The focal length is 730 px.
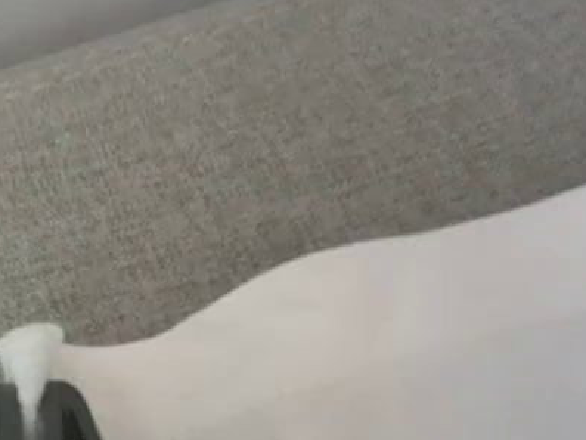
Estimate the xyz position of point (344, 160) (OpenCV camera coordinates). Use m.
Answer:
(0.008, -0.011, 0.145)

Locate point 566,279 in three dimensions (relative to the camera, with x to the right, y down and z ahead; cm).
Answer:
(4.3, 1.1, 13.8)

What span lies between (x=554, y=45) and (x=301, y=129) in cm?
5.4

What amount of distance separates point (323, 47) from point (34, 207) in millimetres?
69

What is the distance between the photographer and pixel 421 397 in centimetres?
12.4

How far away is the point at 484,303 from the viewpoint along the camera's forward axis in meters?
0.134

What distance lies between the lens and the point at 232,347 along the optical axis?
12.2cm

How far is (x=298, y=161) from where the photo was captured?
0.144m

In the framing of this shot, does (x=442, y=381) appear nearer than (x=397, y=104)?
Yes

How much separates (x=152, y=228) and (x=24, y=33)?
159 millimetres

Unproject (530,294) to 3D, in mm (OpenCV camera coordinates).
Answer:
(37, 13, 136)

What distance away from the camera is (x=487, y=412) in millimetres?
125

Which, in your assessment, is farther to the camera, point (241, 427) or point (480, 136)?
point (480, 136)

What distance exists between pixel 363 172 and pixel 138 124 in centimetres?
4.3

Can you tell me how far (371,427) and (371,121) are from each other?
2.33 inches

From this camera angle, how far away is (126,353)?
0.119m

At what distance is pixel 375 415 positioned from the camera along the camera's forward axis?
121 mm

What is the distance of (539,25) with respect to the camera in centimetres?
17.0

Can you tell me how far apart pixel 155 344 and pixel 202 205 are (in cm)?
2.8

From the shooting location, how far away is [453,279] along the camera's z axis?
0.444 feet
